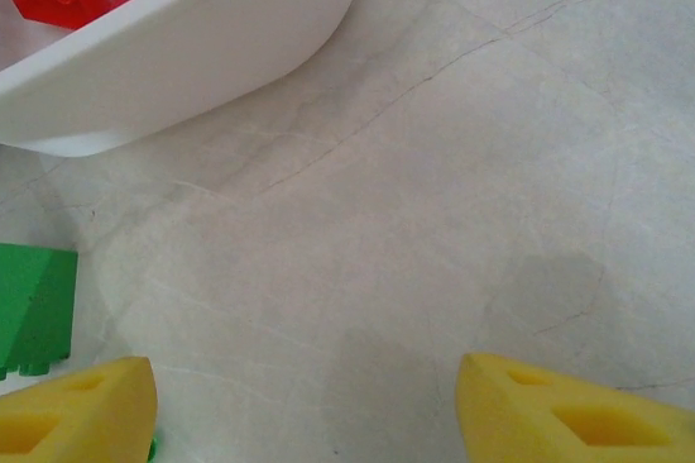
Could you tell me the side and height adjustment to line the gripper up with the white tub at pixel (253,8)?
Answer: 12 millimetres left; 60 millimetres up
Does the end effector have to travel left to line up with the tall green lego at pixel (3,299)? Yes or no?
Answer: Yes
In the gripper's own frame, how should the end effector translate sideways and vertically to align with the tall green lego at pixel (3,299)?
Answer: 94 millimetres left; 26 millimetres down
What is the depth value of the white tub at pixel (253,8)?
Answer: Around 115 millimetres
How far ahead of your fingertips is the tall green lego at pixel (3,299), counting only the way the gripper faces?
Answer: Around 56 millimetres
